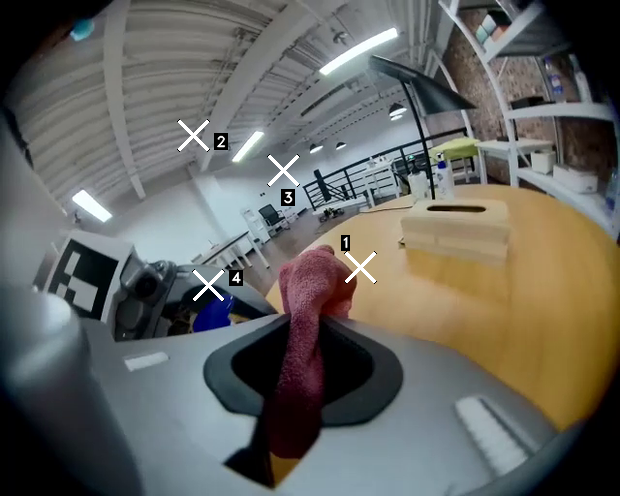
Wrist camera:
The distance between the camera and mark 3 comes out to 4.92 m.
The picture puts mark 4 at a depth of 0.11 m.
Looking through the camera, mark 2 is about 1.95 m away.
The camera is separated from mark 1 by 0.36 m.
